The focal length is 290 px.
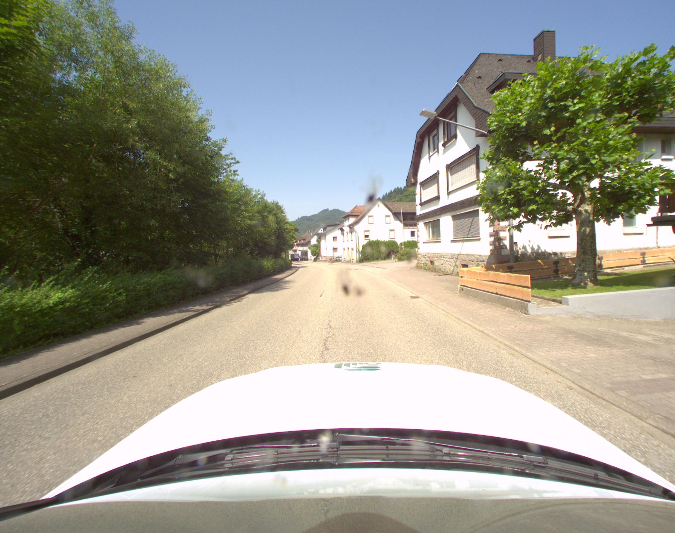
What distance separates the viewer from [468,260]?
46.5 feet

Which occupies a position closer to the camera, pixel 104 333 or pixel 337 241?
pixel 104 333

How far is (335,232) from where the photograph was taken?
77185mm

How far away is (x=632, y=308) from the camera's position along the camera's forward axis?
613 cm

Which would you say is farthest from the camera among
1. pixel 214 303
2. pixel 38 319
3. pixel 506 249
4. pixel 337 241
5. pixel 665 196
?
pixel 337 241

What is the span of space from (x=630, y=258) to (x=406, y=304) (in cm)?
988

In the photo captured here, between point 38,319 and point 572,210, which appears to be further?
point 572,210

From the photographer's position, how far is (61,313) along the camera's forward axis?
6.20m

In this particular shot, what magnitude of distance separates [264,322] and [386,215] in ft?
161

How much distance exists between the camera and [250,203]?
91.8 feet

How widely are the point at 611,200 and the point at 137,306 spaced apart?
12513 mm

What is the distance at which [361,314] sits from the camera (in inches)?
291

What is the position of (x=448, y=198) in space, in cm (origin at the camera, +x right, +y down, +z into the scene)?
(648, -393, 1619)

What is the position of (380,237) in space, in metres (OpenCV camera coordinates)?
(8.15, -5.48, 53.53)

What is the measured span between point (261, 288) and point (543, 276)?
515 inches

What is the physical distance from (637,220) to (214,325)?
59.6 feet

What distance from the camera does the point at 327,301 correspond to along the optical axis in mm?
9650

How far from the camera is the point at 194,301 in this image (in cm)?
1097

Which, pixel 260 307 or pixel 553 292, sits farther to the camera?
pixel 260 307

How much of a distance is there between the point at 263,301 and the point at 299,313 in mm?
3452

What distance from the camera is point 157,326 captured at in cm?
722

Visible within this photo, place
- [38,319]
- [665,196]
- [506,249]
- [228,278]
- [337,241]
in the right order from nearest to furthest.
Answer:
[38,319], [665,196], [506,249], [228,278], [337,241]

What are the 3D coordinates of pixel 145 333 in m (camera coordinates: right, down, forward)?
(-4.22, 1.45, 6.67)
